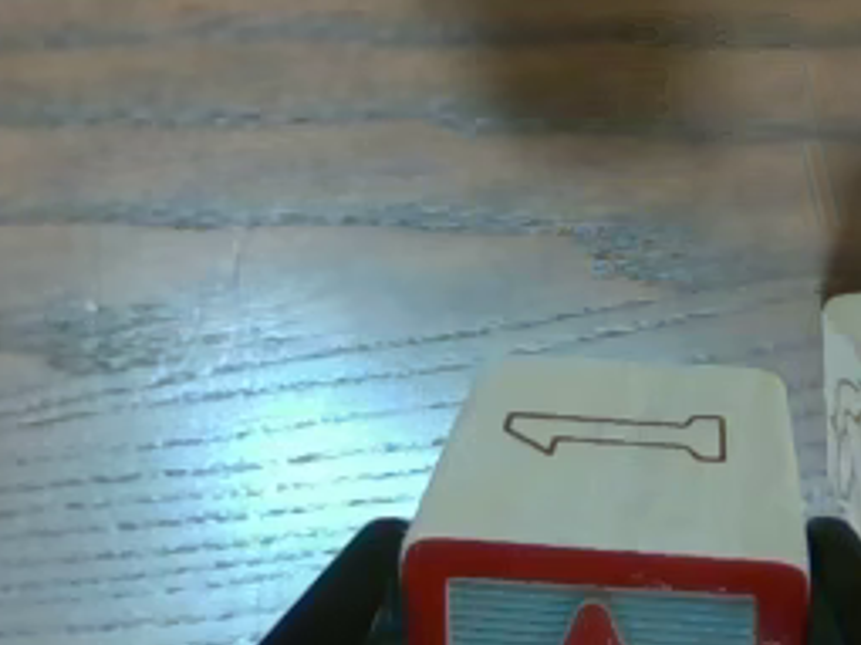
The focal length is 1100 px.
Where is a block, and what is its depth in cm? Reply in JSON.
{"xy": [602, 542], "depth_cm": 7.8}
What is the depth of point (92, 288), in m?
0.16
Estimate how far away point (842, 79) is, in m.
0.15
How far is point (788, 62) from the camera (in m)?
0.15
